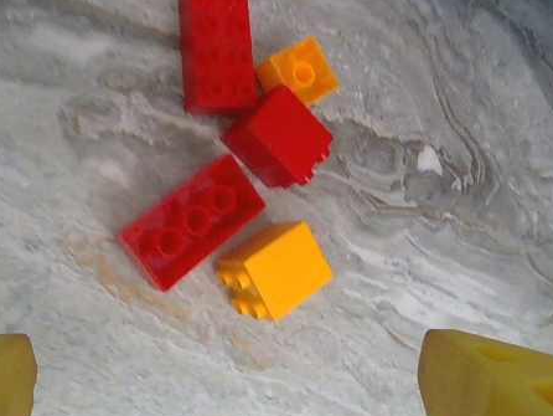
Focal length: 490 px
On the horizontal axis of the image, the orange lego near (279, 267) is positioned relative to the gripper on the right.
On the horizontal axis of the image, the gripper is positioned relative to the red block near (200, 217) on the right.
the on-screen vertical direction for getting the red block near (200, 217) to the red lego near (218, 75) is up
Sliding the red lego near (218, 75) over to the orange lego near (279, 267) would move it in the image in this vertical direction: down.
